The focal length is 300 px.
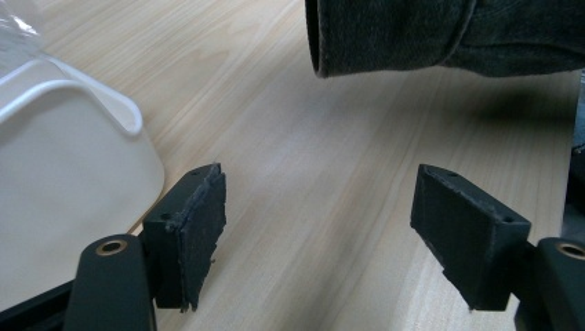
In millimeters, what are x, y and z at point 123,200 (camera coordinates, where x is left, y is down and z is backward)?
(86, 18, -152)

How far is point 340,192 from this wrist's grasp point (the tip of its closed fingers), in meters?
0.059

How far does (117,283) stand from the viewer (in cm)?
5.4

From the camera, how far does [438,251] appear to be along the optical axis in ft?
0.287

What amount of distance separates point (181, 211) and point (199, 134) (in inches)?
5.14

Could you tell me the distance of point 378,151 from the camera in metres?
0.185

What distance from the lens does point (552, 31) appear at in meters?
0.135

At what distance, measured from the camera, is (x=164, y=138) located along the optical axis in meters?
0.191

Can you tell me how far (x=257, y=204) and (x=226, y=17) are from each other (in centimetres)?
18.2

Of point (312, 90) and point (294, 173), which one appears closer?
point (294, 173)

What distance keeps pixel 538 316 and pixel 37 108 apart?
0.495 ft

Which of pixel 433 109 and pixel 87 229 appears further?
pixel 433 109

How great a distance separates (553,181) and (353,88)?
0.432 ft

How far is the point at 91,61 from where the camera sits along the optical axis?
0.762ft

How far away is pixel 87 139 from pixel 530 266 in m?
0.151

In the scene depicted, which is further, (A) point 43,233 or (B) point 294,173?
(B) point 294,173

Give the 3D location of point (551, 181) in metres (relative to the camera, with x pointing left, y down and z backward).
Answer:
(-0.150, 0.009, -0.172)

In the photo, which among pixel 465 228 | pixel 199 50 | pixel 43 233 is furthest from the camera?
pixel 199 50

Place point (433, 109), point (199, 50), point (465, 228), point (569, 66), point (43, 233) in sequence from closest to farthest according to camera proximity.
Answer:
point (465, 228), point (43, 233), point (569, 66), point (433, 109), point (199, 50)

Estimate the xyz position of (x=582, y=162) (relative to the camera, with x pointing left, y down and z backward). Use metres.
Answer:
(-0.244, -0.003, -0.250)

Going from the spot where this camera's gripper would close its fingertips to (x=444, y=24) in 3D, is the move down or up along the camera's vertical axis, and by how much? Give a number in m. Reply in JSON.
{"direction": "up", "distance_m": 0.067}

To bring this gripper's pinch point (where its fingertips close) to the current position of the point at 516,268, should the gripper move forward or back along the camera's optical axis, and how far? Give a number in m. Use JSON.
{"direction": "back", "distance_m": 0.045}

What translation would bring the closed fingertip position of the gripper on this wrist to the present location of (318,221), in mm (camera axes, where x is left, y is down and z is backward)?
(-4, 22, -48)

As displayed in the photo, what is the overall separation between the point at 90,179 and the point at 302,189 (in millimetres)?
103

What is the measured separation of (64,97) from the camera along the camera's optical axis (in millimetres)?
106

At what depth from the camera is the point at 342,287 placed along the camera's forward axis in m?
0.143

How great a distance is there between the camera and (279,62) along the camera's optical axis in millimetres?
228
